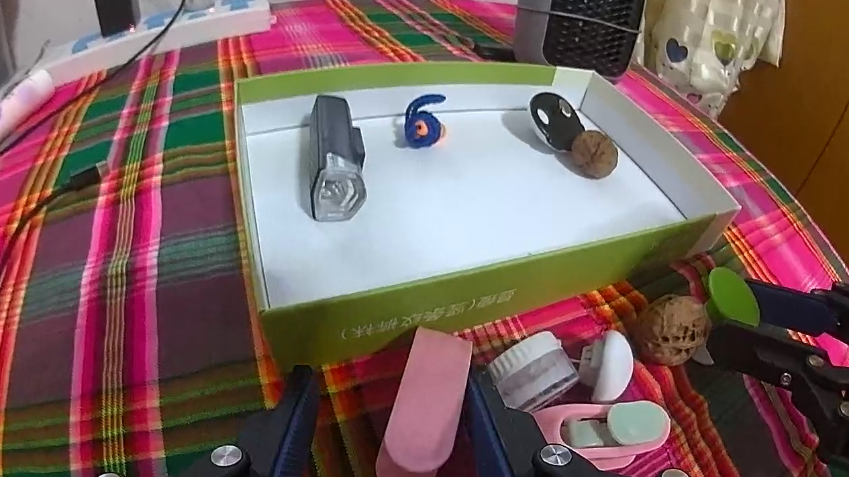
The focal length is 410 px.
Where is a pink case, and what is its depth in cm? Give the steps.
Location: (421, 434)
Endpoints: (394, 405), (458, 425)
Size in the image = sqrt((458 - 394)^2 + (425 - 405)^2) = 67 px
Physical size ≈ 1.7 cm
Depth = focal length * physical size / size in the image = 410 * 1.7 / 67 = 10.4 cm
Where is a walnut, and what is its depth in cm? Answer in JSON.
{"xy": [596, 155], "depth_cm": 19.9}
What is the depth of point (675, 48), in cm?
54.5
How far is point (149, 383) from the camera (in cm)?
11.9
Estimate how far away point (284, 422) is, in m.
0.089
